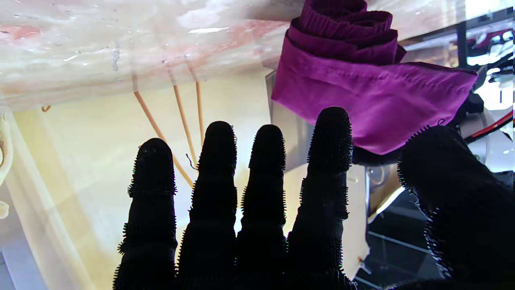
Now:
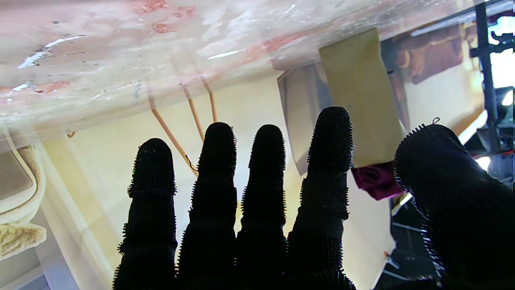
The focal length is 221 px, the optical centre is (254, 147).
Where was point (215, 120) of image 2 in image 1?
[199, 110]
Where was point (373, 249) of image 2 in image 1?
[348, 253]
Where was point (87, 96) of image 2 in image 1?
[60, 55]
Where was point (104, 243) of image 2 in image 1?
[71, 224]
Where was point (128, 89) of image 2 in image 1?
[105, 56]
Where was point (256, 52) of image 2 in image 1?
[241, 36]
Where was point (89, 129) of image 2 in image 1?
[66, 106]
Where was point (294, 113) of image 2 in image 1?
[280, 113]
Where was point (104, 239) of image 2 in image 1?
[71, 220]
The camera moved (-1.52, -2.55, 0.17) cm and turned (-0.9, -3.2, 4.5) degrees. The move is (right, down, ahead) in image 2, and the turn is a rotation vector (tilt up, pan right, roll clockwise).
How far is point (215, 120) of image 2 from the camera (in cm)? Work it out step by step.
Match in image 1: (199, 110)
Lens distortion: small
Without the rotation = (199, 110) rotated by (0.9, 3.2, -4.5) degrees = (209, 111)
Parallax in y = 111 - 120 = -9 px, too small to triangulate
Estimated depth ≈ 64.6 cm
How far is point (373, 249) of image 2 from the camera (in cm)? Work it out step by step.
Match in image 1: (348, 253)
Lens distortion: small
Without the rotation = (348, 253) rotated by (0.9, 3.2, -4.5) degrees = (370, 243)
Parallax in y = 243 - 249 = -6 px, too small to triangulate
Estimated depth ≈ 113.5 cm
